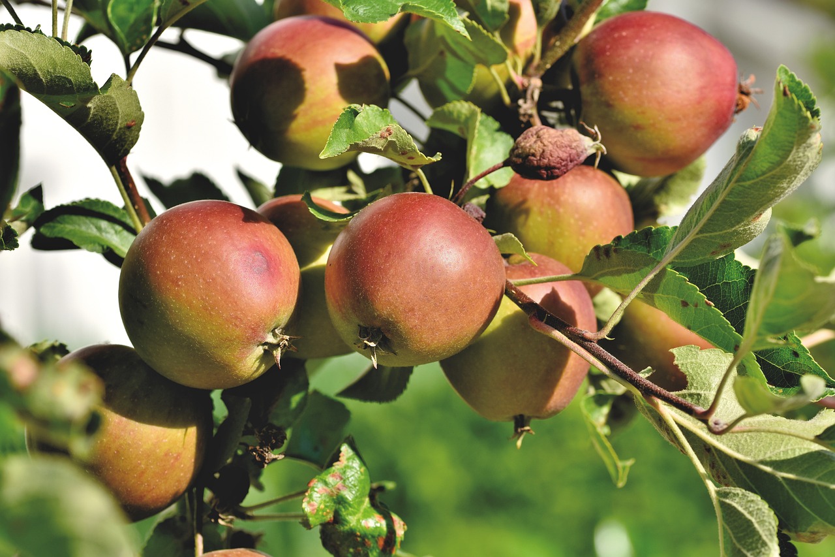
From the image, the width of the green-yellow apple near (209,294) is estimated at 2.5 inches.
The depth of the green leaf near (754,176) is 15.8 inches.
